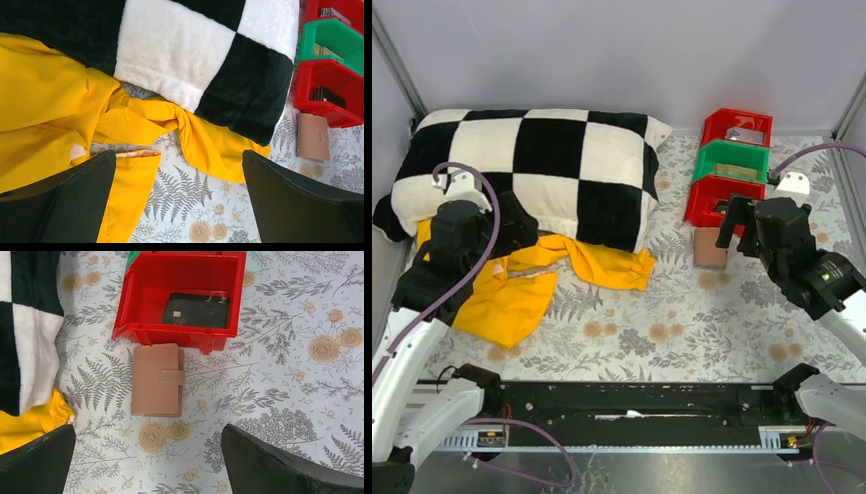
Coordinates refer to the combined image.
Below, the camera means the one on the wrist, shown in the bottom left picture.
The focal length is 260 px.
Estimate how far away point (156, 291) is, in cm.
42.5
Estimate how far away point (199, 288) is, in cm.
40.4
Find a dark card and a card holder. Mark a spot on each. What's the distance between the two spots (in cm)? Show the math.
Dark card: at (197, 310), depth ≈ 39.0 cm
Card holder: at (157, 379), depth ≈ 37.7 cm
Offset across the image ≈ 12.2 cm
Depth offset = 39.0 - 37.7 = 1.3 cm
Distance = sqrt(offset across the image^2 + depth offset^2) = sqrt(12.2^2 + 1.3^2) = 12.3 cm
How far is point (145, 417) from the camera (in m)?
0.397
